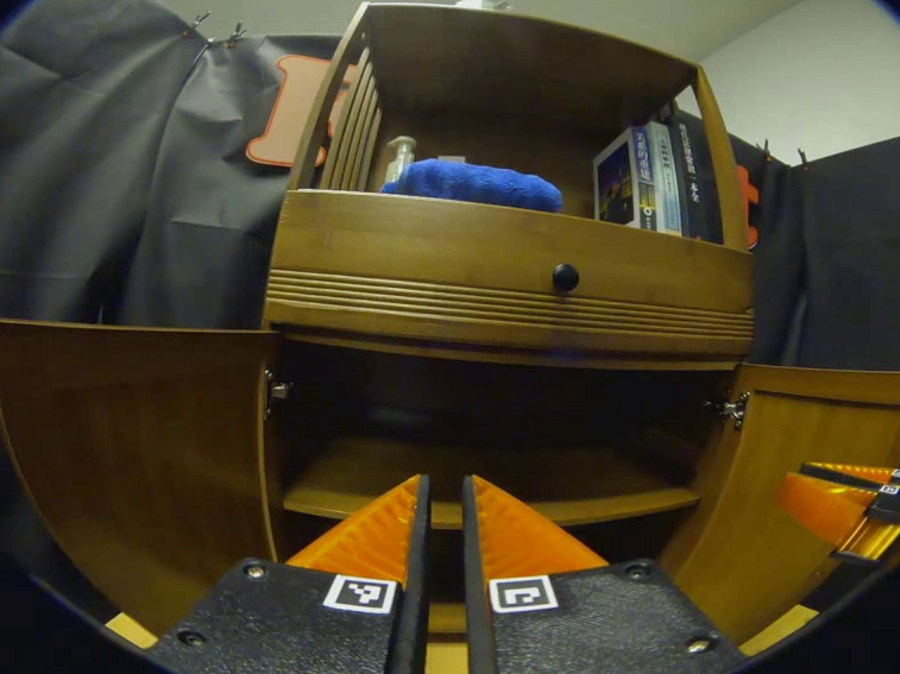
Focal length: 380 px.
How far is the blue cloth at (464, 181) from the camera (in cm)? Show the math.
Physical size ~ 16.8 cm
Edge pixels: (400, 174), (560, 193)
Size in pixels = sqrt((560 - 400)**2 + (193 - 174)**2) = 161 px
Depth = focal length * physical size / size in pixels = 380 * 16.8 / 161 = 39.7 cm
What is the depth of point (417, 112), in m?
0.737
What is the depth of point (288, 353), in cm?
39.5
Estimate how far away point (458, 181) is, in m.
0.373
